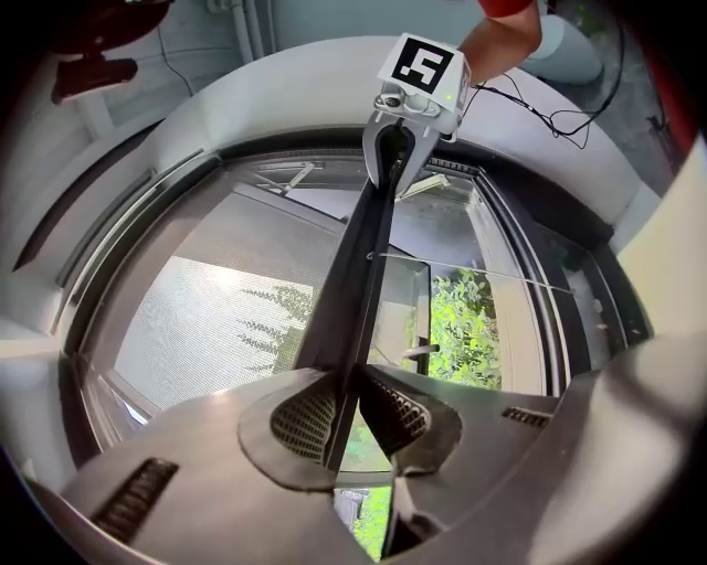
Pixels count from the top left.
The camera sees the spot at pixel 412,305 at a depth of 53.3 cm.
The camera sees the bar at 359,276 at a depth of 13.7 cm.
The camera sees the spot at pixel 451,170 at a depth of 30.4 cm.
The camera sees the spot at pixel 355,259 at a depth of 14.2 cm.
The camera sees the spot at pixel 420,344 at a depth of 44.3 cm.
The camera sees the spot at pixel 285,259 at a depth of 44.5 cm.
